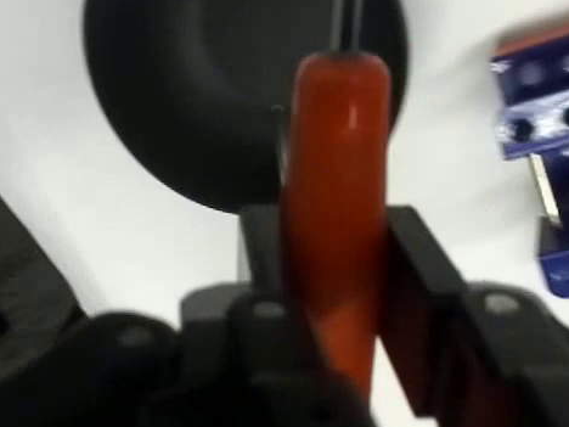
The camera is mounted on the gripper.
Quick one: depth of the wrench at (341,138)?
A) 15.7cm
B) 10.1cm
A

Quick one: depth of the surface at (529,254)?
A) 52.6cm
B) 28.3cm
A

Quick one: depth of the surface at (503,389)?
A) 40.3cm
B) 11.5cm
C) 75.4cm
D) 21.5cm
B

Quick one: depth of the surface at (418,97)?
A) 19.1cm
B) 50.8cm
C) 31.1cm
B

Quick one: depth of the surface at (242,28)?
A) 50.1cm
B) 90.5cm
A

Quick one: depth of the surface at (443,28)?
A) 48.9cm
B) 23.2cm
A

